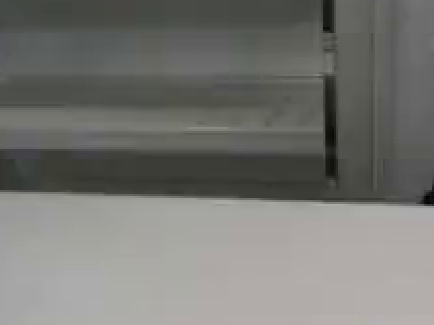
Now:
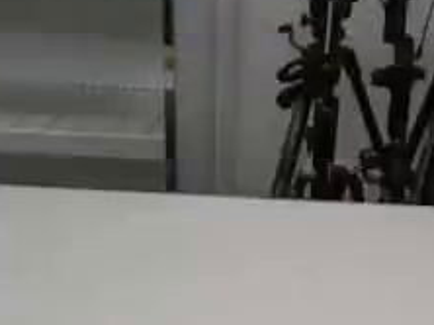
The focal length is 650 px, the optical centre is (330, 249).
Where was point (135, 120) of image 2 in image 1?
[294, 112]
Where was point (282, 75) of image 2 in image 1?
out of view
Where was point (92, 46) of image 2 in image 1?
[249, 35]
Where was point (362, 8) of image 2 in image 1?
out of view
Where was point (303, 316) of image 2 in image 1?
out of view
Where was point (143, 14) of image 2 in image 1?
out of view
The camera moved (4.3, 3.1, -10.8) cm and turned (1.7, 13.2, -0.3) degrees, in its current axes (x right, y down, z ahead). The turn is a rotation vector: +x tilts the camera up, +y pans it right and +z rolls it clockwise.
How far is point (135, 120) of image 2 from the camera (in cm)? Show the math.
Match in image 1: (294, 112)
Lens distortion: small
Corrected for the turn = (294, 112) rotated by (-1.7, -13.2, 0.3) degrees = (140, 126)
Shift in y = 126 - 120 = 6 px, too small to triangulate
Estimated depth ~ 121.1 cm
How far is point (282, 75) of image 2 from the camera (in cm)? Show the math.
Match in image 1: out of view, so can't triangulate
Estimated depth ~ 135.1 cm
